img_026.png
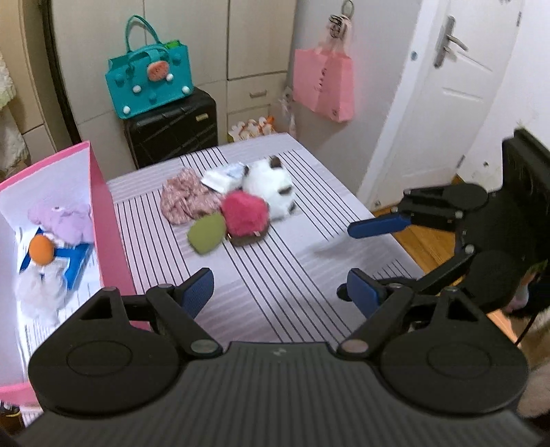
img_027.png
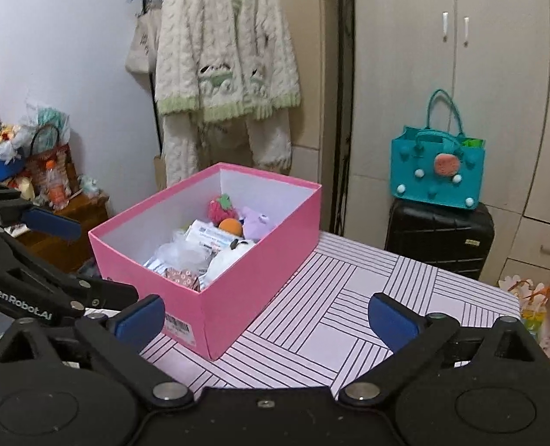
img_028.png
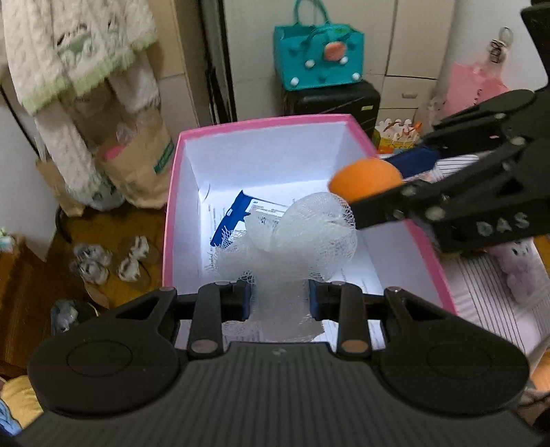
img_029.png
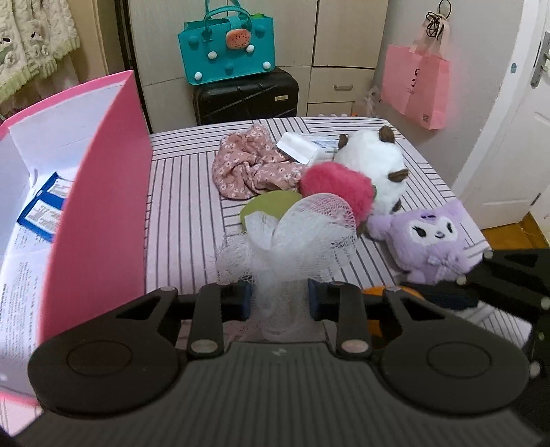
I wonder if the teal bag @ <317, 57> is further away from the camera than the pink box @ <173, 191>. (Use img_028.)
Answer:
Yes.
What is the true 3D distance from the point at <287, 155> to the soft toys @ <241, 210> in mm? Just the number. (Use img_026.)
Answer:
214
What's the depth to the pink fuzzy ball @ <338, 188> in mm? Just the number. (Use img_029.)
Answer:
175
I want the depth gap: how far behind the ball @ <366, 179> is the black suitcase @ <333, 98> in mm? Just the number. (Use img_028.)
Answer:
664
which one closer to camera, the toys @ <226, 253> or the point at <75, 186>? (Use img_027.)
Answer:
toys @ <226, 253>
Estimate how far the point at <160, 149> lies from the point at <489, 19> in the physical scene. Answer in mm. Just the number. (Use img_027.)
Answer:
1618
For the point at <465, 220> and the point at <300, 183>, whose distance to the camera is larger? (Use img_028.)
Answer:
point at <300, 183>
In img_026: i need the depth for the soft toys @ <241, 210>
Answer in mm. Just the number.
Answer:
289
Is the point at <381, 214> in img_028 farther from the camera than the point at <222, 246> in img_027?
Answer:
No.
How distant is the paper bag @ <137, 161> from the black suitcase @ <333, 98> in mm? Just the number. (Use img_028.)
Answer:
736
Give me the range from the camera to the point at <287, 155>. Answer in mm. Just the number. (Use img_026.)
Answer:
468
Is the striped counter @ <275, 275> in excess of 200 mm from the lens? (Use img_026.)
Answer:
Yes.
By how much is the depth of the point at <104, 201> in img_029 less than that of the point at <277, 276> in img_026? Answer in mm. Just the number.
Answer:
172
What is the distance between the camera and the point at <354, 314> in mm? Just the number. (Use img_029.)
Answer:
81
